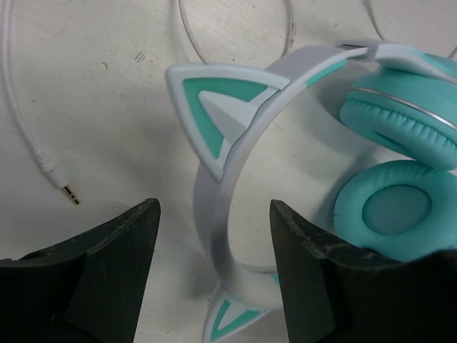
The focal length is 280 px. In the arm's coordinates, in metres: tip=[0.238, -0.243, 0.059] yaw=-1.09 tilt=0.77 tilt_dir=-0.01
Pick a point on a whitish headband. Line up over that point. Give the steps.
Whitish headband: at (218, 214)
Going straight down, the gripper lands at: (189, 186)
Error right in the image ≈ -0.008 m (as if seen from straight overhead; perspective puts the point's pixel right of the landing spot)
Error up in the image ≈ 0.005 m (as if seen from straight overhead; perspective puts the point's pixel below the landing spot)
Image right, in the arm's axes = (cos(yaw), sin(yaw)) = (cos(-1.09), sin(-1.09)) = (0.462, -0.887)
Image up, in the arm's axes = (-sin(yaw), cos(yaw)) = (0.887, 0.462)
Move = error right * image right + error up * image up = -0.008 * (0.462, -0.887) + 0.005 * (0.887, 0.462) = (0.001, 0.009) m
Goal = tip + move = (0.238, -0.243) + (0.001, 0.009) = (0.239, -0.234) m
Length of the move = sqrt(0.001^2 + 0.009^2) = 0.009 m
Already lined up (within 0.02 m)? 0.009 < 0.02, so yes
